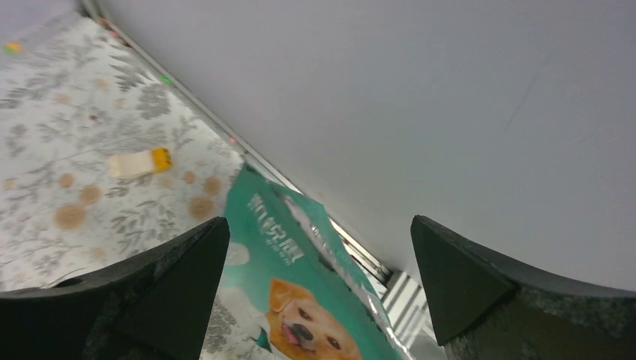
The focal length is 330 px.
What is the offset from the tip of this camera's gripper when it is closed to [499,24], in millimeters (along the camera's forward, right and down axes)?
(42, 107, -113)

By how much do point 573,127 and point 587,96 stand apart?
0.085 ft

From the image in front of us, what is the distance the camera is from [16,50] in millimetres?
505

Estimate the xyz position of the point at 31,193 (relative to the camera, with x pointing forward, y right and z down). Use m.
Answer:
(0.467, -0.421, 0.015)

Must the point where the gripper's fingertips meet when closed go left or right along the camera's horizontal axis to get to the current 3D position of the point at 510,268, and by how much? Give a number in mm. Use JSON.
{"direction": "right", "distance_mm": 52}

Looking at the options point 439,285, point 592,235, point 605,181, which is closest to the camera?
point 439,285

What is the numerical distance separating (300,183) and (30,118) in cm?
42.6

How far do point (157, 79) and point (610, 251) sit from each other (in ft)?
2.110

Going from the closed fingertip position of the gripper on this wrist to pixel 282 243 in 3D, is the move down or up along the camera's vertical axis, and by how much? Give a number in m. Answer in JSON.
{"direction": "down", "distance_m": 0.030}

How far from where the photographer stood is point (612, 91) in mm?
180

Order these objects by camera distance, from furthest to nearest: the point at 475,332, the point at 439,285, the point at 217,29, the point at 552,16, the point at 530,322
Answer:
1. the point at 217,29
2. the point at 552,16
3. the point at 439,285
4. the point at 475,332
5. the point at 530,322

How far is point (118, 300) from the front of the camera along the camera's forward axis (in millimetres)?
71

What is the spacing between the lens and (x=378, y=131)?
13.43 inches

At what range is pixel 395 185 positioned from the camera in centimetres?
40.1

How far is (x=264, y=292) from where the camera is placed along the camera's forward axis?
318 mm

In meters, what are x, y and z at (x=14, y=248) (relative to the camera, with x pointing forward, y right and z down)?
(0.447, -0.427, 0.090)

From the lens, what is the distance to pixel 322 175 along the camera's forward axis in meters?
0.510

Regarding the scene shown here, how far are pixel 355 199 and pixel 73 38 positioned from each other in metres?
0.533

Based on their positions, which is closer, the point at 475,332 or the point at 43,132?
the point at 475,332

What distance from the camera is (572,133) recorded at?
212 millimetres

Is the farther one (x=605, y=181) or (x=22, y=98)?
(x=22, y=98)

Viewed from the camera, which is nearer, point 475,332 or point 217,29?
point 475,332

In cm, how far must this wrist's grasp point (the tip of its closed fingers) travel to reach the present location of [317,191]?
41.5

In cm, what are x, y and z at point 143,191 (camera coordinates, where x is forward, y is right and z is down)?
(51.2, -28.2, 1.2)

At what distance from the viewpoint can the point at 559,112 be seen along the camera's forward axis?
0.207 m

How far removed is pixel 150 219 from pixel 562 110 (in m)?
0.530
